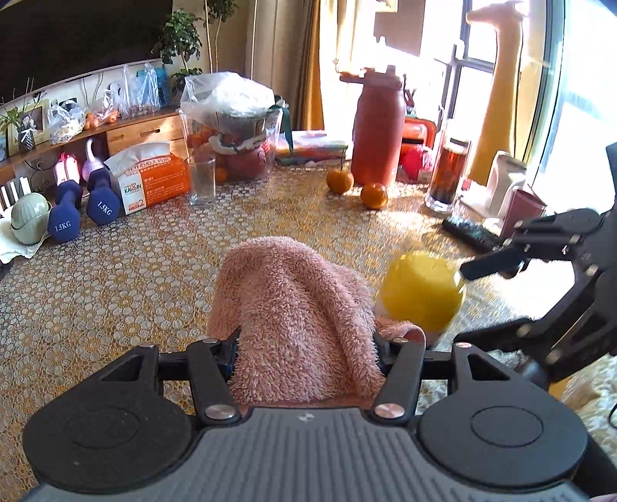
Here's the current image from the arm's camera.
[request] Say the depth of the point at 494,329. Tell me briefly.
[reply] It's about 13.9 cm away.
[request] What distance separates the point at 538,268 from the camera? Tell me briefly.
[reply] Roughly 39.3 cm.
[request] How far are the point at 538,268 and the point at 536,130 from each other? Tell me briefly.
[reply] Approximately 91.8 cm.
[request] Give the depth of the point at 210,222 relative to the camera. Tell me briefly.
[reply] Roughly 42.0 cm.
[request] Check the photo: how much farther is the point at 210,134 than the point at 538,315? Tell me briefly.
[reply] 20.0 cm behind.
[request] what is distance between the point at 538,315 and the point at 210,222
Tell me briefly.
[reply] Somewhere around 50.5 cm.
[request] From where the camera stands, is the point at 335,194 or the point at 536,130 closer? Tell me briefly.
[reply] The point at 335,194 is in front.
